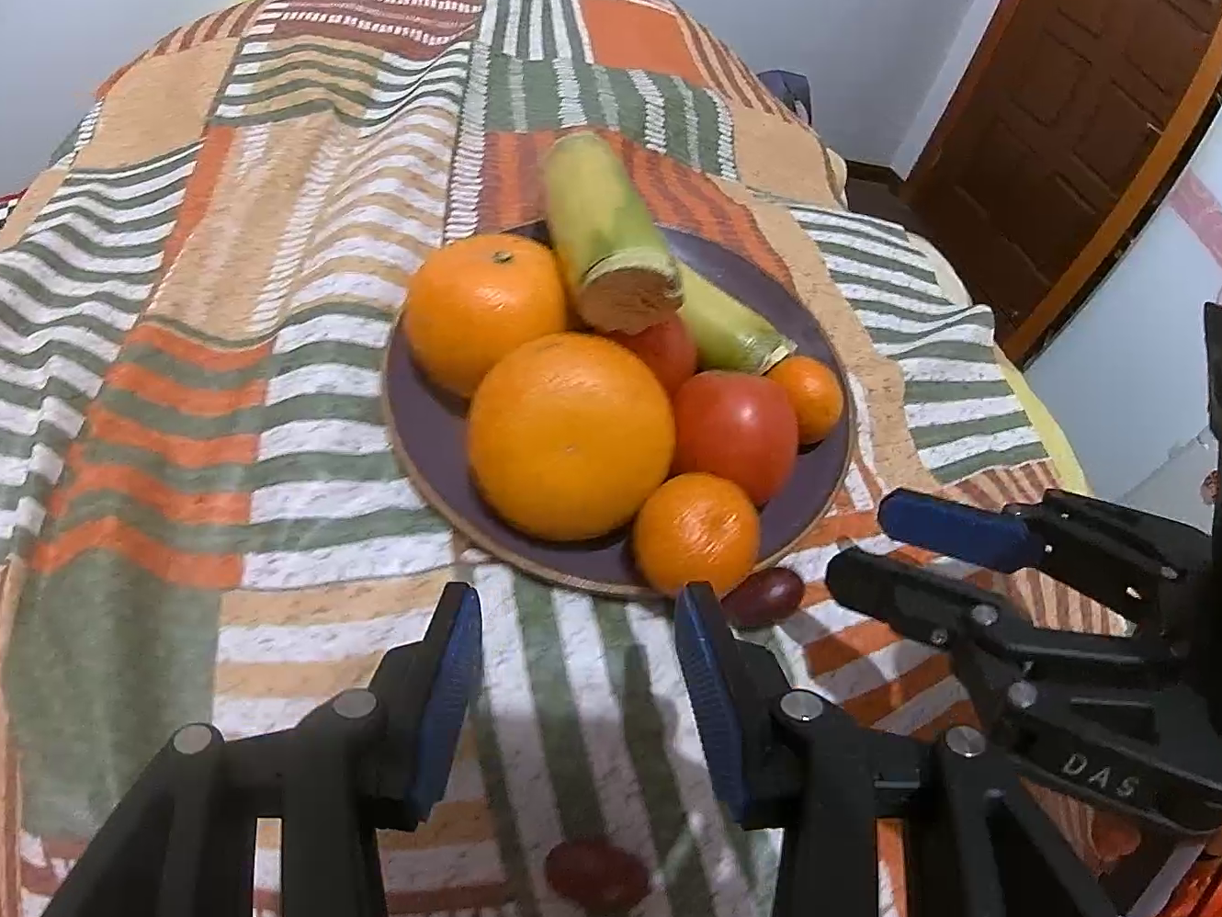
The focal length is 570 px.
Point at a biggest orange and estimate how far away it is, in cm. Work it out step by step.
Pixel: (571, 435)
Opposite edges: (571, 333), (571, 540)
Size in the image = 540 - 333 = 207 px
True size: about 6.2 cm
Depth = focal length * true size / size in the image = 570 * 6.2 / 207 = 17.1 cm
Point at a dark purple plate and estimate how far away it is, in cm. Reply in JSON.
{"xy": [429, 427], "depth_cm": 19.7}
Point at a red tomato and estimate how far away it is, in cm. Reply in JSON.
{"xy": [735, 423], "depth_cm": 17.4}
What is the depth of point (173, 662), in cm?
13.6
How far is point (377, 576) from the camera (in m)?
0.171
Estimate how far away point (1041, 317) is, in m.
0.933
